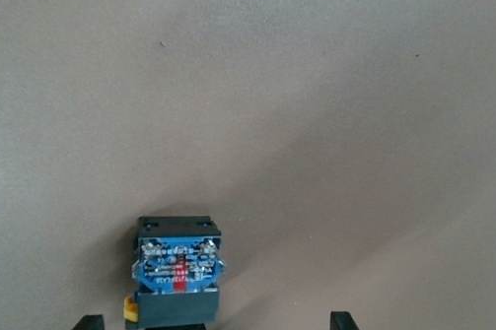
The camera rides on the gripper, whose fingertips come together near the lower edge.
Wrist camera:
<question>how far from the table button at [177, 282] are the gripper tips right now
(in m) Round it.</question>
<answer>approx. 0.03 m</answer>
